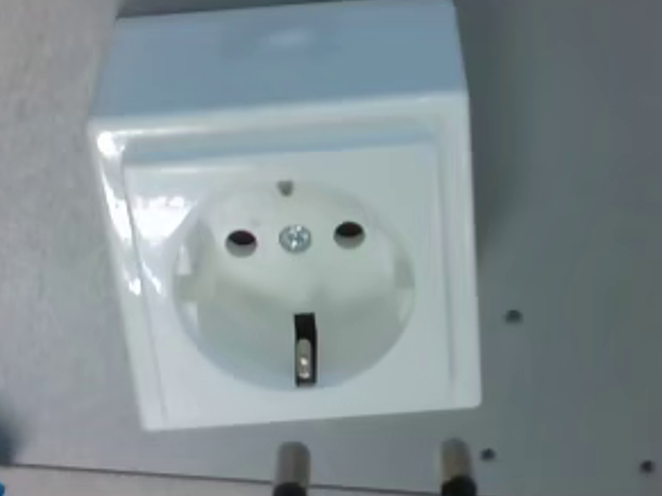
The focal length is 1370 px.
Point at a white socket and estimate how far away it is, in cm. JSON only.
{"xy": [279, 148], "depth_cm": 21.7}
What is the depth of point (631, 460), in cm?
30.6
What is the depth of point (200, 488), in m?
0.310
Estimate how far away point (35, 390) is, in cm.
29.6
